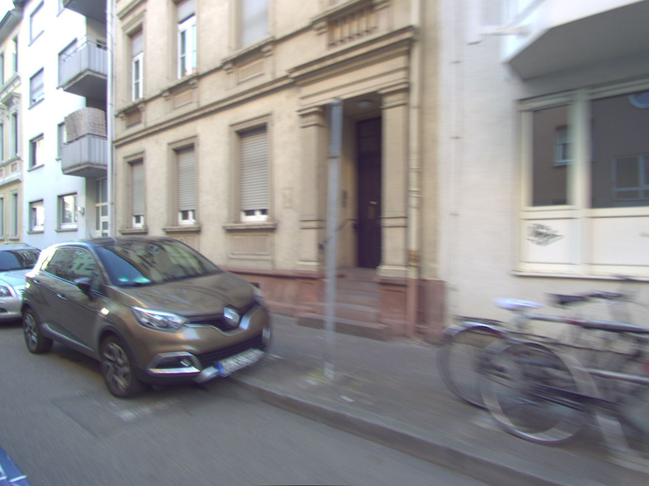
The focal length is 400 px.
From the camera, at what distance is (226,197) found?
28.2ft

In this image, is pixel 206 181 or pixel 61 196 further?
pixel 61 196

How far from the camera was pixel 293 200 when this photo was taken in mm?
7392

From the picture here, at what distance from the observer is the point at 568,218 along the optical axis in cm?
484

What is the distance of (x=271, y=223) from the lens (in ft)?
24.8

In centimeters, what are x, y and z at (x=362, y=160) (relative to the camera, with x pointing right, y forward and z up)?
(72, 772, 152)

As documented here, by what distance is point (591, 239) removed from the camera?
4.69 metres

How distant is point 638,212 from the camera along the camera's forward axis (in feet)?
14.6

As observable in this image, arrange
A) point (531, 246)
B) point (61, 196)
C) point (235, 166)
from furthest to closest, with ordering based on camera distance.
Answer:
point (61, 196) → point (235, 166) → point (531, 246)

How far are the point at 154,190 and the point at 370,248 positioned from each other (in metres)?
6.22

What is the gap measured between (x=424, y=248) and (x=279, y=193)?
3.03 metres

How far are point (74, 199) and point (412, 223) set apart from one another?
1611cm

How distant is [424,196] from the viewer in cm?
581

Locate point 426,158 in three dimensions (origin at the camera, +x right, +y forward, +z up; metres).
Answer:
(1.45, 5.81, 1.17)

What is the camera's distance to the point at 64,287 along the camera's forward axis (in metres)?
4.71

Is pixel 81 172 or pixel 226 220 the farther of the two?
pixel 81 172

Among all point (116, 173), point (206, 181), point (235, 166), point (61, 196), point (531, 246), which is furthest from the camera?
point (61, 196)

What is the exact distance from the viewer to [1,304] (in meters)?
7.00

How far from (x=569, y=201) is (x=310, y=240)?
3.80m

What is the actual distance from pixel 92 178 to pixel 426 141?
40.4 feet

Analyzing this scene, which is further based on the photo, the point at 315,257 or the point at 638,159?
the point at 315,257

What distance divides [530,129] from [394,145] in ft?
5.80

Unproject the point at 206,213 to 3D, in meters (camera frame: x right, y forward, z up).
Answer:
(-2.68, 9.03, 0.65)
